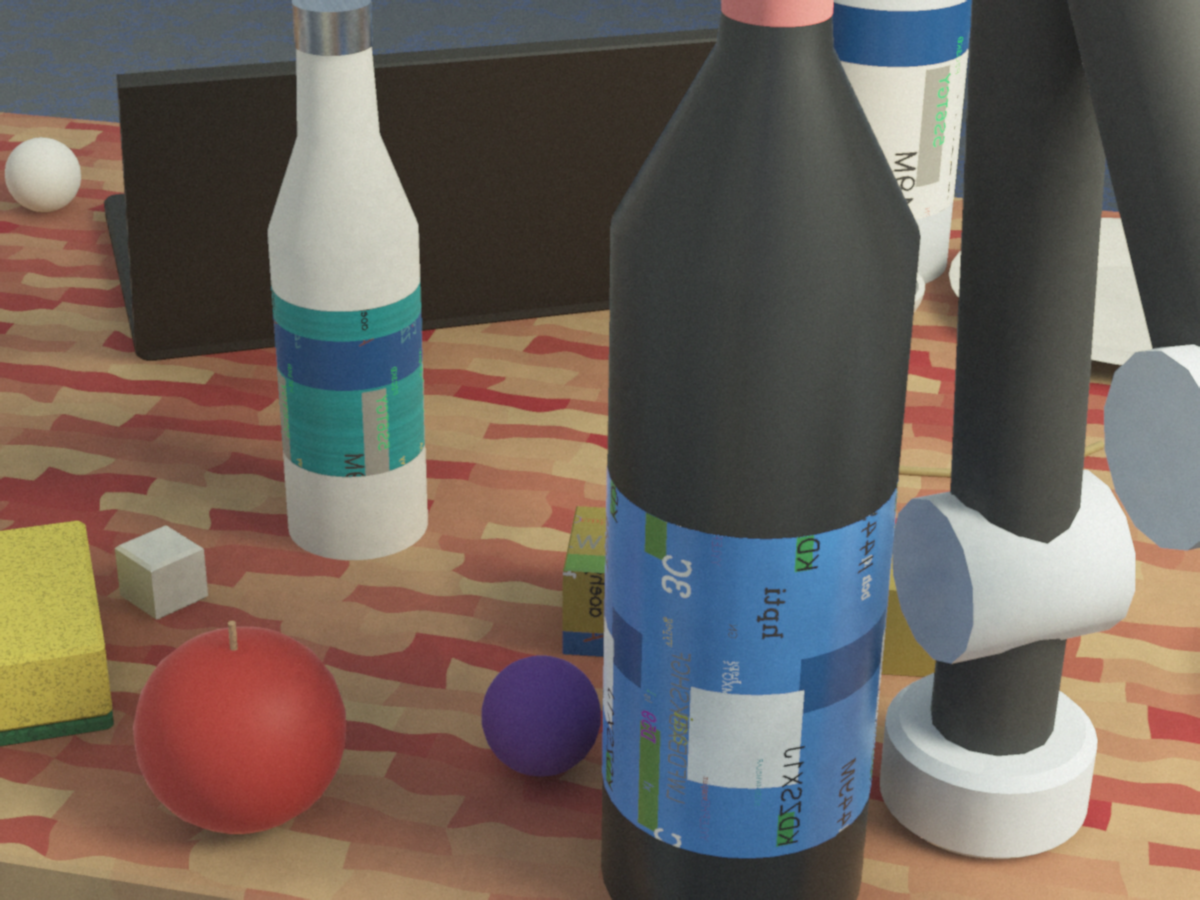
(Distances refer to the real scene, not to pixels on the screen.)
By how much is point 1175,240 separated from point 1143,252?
1.1cm

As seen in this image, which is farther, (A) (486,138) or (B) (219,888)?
(A) (486,138)

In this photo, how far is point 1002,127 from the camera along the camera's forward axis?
611 mm

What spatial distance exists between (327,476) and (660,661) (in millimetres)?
273

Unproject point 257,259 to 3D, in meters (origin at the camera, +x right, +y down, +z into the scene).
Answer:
(-0.164, -0.091, 0.989)

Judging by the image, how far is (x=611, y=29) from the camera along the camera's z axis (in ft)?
14.661

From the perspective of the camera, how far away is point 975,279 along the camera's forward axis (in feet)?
2.083

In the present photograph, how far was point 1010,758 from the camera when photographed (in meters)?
0.695

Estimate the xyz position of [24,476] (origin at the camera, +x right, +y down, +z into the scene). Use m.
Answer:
(-0.259, 0.012, 0.929)

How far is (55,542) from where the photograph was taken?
0.807 meters

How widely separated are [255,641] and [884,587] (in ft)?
0.709

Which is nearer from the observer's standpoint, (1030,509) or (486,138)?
(1030,509)

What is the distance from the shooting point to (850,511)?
591 mm

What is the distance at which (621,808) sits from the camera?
2.158 feet

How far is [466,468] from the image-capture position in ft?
3.085

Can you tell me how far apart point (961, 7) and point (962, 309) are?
463mm

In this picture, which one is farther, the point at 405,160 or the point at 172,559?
the point at 405,160
